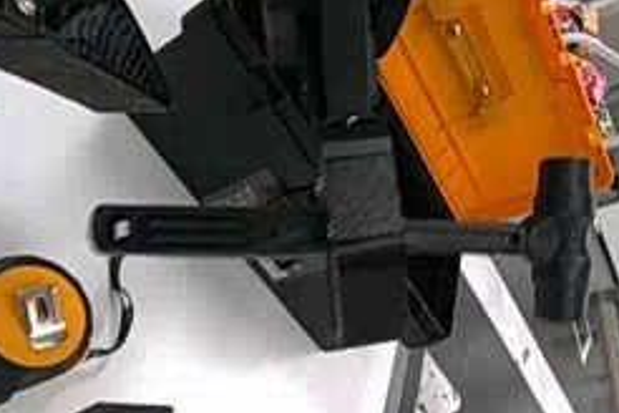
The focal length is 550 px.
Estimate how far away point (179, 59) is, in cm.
39.6
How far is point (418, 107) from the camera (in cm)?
61.1
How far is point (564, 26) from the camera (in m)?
1.346
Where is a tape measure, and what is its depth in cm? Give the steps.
Position in the image: (11, 318)
Endpoints: (1, 260), (54, 377)
Size in the image = √((54 - 1)² + (377 - 260)²) = 128 px
Physical size ≈ 7.1 cm
Depth = focal length · physical size / size in the image = 550 · 7.1 / 128 = 30.5 cm
